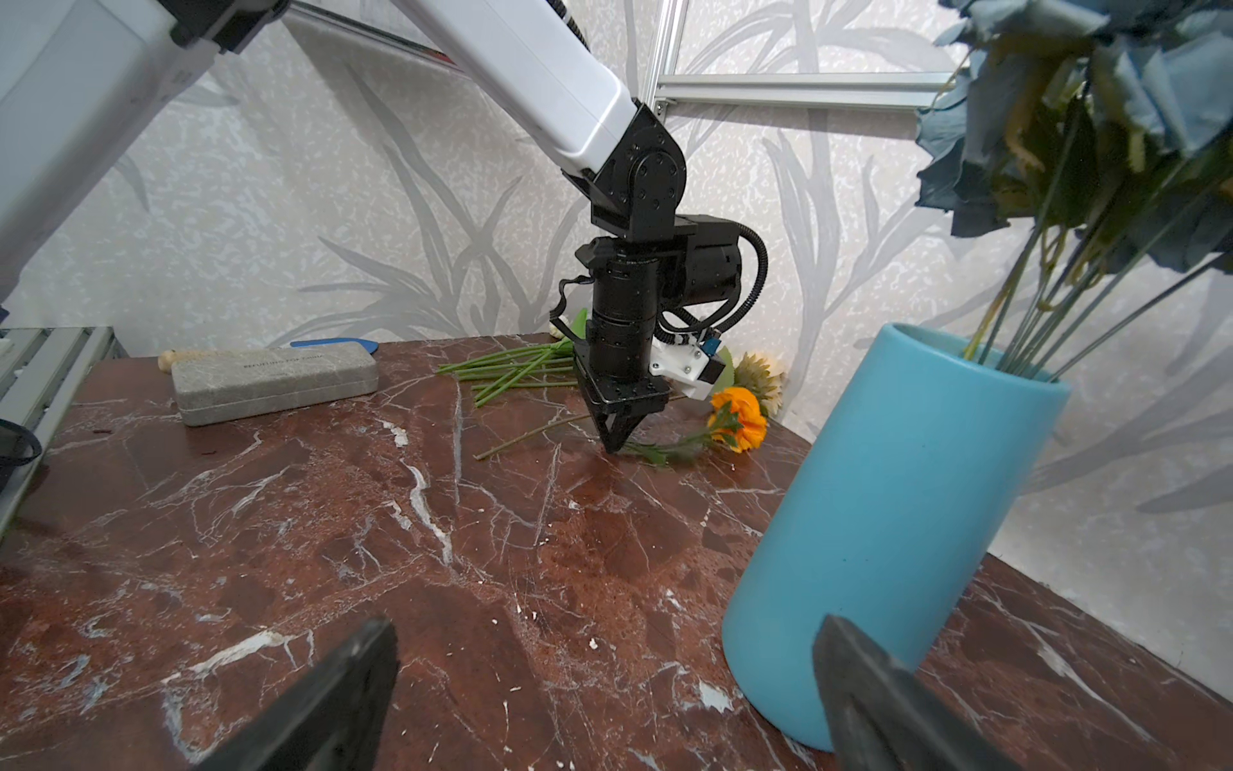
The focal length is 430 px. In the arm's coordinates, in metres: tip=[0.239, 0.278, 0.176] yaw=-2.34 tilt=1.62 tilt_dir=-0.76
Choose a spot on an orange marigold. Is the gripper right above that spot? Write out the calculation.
Orange marigold: at (739, 415)
Going straight down, the gripper lands: below the image
Offset right in the image ~ 0.191 m
Offset up in the image ~ 0.378 m
Image right, in the arm's axes = (cos(yaw), sin(yaw)) = (cos(-2.34), sin(-2.34)) = (-0.696, -0.718)
Image up, in the arm's axes = (-sin(yaw), cos(yaw)) = (0.718, -0.696)
Move = offset right * image right + offset up * image up = 0.191 * (-0.696, -0.718) + 0.378 * (0.718, -0.696) = (0.138, -0.400) m
Goal = tip + move = (0.239, 0.278) + (0.138, -0.400) = (0.377, -0.122) m
Distance to move = sqrt(0.138**2 + (-0.400)**2) = 0.423 m
Lined up (within 0.02 m)? 0.423 >= 0.02, so no
